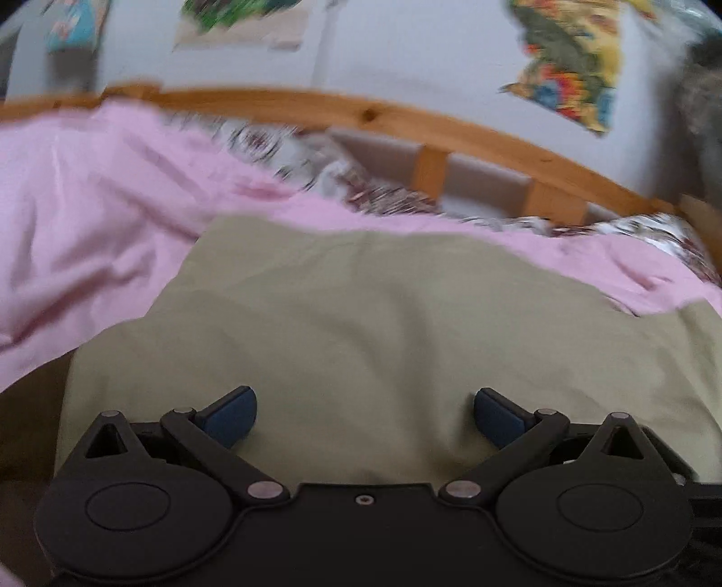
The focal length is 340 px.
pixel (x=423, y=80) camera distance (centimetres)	46.0
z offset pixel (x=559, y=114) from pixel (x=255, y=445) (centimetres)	34.1
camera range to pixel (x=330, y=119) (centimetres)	43.5
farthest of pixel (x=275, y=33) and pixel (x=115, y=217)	pixel (x=275, y=33)
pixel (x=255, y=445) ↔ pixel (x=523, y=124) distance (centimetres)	61.4
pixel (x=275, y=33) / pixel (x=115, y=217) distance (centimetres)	46.2
